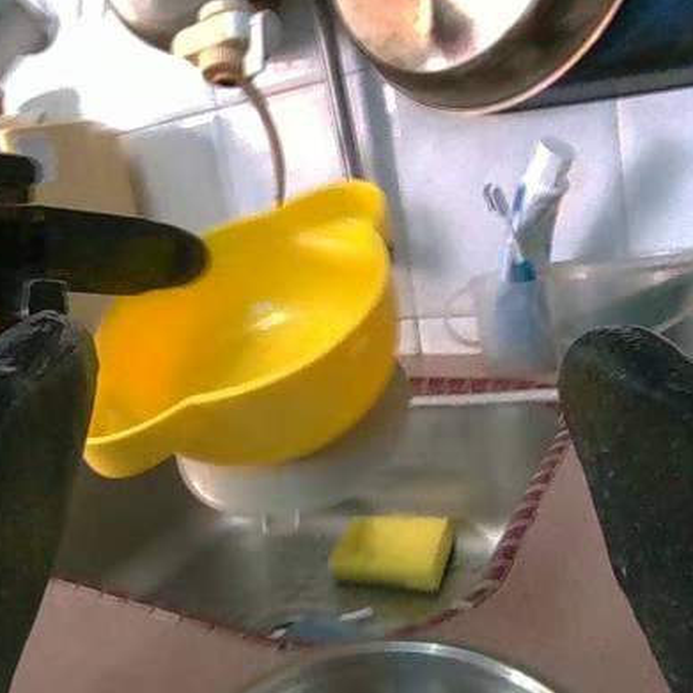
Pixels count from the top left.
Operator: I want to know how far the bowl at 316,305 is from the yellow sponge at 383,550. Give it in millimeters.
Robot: 383mm
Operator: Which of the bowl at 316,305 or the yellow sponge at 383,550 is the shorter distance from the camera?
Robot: the bowl
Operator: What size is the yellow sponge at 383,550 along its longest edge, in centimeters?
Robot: 9.2cm
